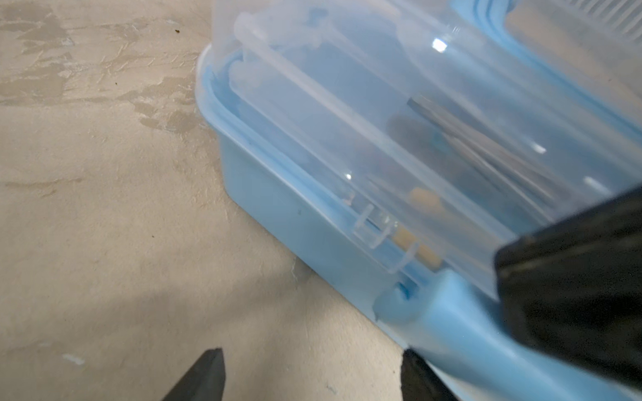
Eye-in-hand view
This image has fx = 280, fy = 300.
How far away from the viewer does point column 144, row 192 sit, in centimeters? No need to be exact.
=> I'd estimate 16 cm.
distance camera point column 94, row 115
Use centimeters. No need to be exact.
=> That's 18 cm.
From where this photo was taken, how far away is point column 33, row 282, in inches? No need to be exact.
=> Approximately 5 in.
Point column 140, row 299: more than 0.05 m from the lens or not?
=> Yes
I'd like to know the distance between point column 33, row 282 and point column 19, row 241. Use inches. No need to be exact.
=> ~1 in
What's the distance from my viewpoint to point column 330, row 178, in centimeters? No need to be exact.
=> That's 10 cm.
